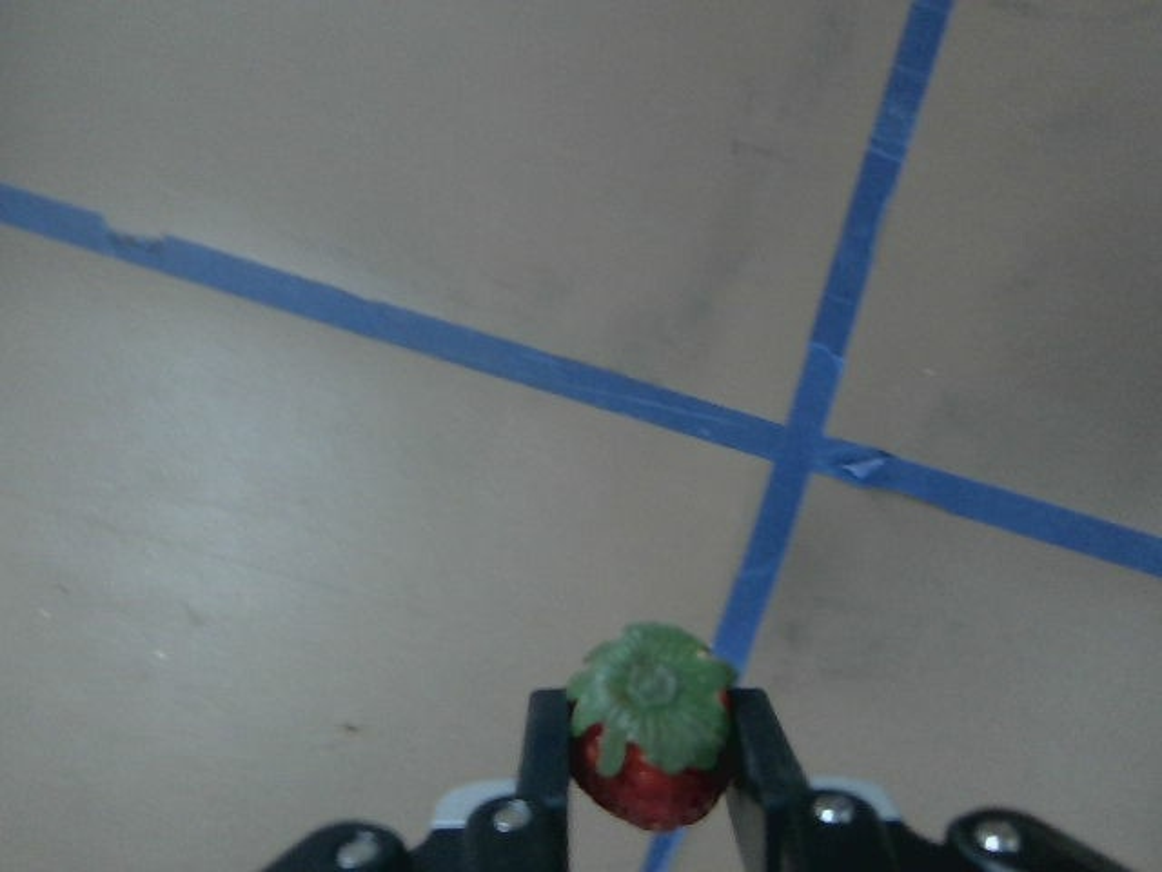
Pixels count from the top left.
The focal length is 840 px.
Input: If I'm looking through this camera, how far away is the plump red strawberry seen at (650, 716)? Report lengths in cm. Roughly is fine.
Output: 14 centimeters
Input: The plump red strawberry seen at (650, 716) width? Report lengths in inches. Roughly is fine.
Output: 1 inch
